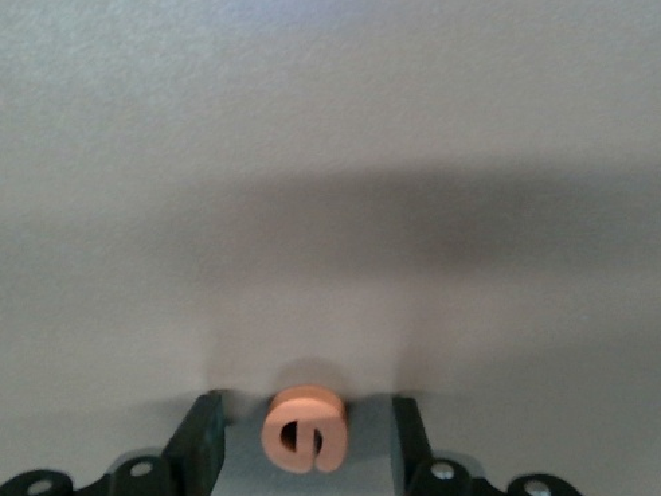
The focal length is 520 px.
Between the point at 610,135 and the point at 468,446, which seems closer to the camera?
the point at 610,135

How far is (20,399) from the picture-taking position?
16.1 centimetres

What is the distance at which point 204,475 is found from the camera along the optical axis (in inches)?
5.53

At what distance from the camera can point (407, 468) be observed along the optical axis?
0.400 feet

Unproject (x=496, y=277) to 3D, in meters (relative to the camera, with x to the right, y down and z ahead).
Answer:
(0.047, 0.008, 0.148)

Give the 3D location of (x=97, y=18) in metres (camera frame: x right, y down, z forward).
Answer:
(-0.060, -0.059, 0.133)

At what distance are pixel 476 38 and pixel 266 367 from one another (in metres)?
0.109

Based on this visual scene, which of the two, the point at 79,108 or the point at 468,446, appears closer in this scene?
the point at 79,108

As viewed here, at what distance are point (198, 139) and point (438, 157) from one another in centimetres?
6.5

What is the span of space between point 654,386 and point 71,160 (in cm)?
18.2

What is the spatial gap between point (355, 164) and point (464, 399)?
0.257 feet

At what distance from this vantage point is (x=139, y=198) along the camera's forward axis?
144 mm

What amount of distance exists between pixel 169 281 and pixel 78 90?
0.186 feet

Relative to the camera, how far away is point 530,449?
16.1 cm

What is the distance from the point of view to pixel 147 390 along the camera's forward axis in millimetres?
159

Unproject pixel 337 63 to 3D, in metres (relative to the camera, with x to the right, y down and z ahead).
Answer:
(0.002, -0.048, 0.134)

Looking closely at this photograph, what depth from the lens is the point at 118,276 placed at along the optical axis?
0.150 m

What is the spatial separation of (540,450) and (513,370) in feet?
0.097

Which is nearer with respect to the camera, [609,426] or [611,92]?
[611,92]

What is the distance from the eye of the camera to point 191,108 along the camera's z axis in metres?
0.138

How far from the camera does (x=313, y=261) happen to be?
14.8cm
